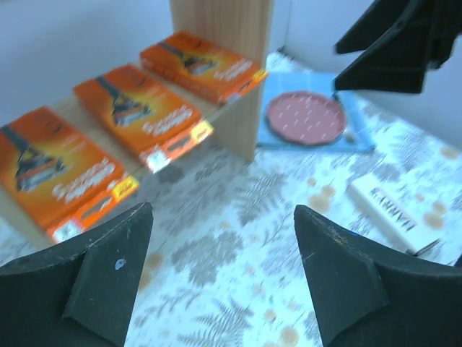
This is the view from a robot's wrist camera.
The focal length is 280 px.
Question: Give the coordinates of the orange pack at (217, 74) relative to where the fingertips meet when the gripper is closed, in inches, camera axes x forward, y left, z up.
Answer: (11.0, 0.4, 6.8)

